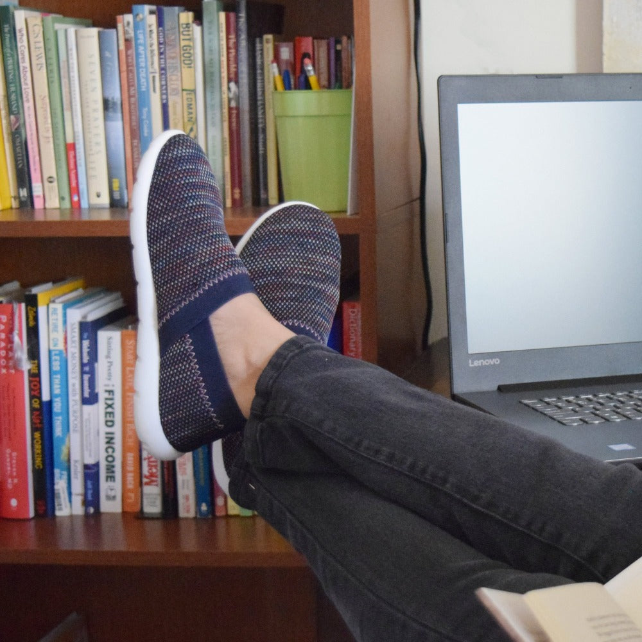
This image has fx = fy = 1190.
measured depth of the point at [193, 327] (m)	1.063
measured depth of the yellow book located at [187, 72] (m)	1.204
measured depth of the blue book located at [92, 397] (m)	1.234
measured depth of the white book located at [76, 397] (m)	1.235
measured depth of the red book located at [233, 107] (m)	1.207
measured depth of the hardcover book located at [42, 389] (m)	1.229
